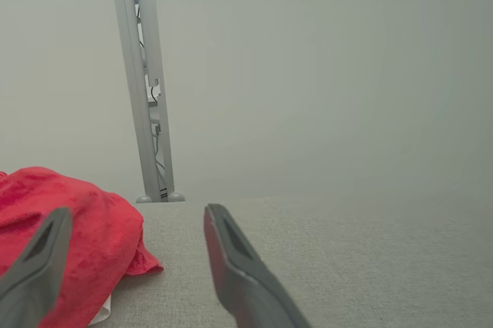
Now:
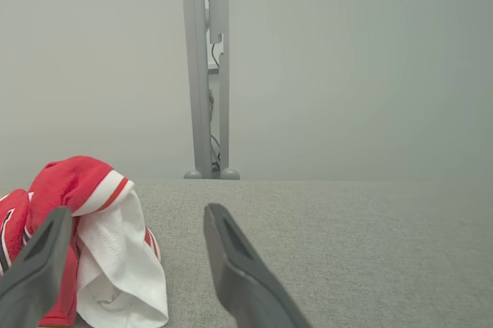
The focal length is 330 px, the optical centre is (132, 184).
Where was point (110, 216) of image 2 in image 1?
hidden
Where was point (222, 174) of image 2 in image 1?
[170, 198]
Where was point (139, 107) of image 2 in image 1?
[91, 140]
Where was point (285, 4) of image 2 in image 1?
[207, 50]
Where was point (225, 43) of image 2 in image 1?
[161, 86]
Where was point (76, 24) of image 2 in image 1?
[29, 70]
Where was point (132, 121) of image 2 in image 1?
[86, 153]
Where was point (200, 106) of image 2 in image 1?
[145, 137]
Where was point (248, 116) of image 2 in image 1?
[186, 143]
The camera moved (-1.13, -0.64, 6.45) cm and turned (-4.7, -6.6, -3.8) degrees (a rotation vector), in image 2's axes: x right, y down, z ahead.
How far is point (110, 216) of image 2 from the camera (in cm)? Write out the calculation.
Match in image 1: hidden, so can't triangulate
Depth by eye ≈ 19.2 cm
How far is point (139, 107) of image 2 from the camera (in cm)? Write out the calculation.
Match in image 1: (91, 140)
Lens distortion: small
Corrected for the turn = (91, 140) rotated by (4.7, 6.6, 3.8) degrees = (133, 111)
Shift in x = 133 - 139 = -6 px, too small to triangulate
Depth by eye ≈ 66.3 cm
